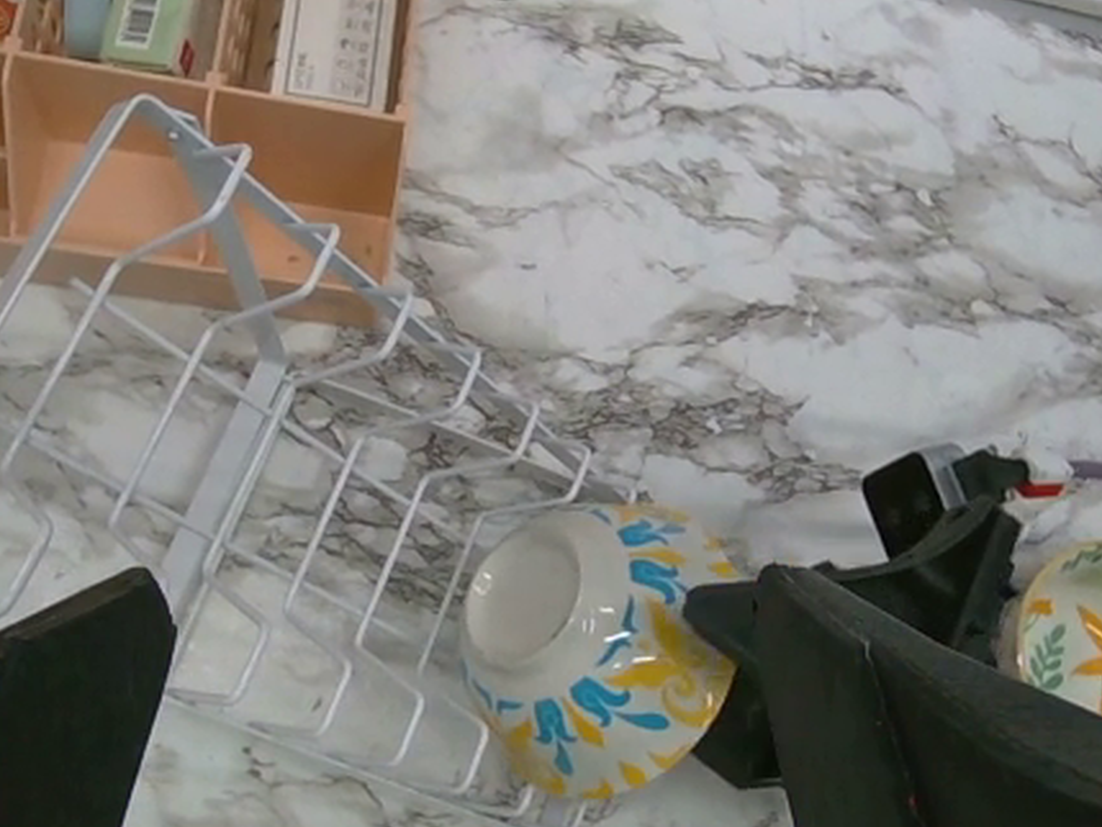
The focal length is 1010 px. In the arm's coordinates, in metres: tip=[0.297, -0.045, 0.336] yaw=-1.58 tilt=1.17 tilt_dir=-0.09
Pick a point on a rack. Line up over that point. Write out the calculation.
Rack: at (193, 478)
Going straight down, the gripper lands at: (351, 707)
Error right in the image ≈ -0.075 m
Error up in the image ≈ 0.102 m
Image right, in the arm's axes = (cos(yaw), sin(yaw)) = (cos(-1.58), sin(-1.58)) = (-0.009, -1.000)
Image up, in the arm's axes = (-sin(yaw), cos(yaw)) = (1.000, -0.009)
Move = error right × image right + error up × image up = -0.075 × (-0.009, -1.000) + 0.102 × (1.000, -0.009) = (0.103, 0.074) m
Target = tip + move = (0.297, -0.045) + (0.103, 0.074) = (0.400, 0.029) m
Length of the move = √(0.103² + 0.074²) = 0.127 m
Lined up already (within 0.02 m)? 0.127 ≥ 0.02, so no
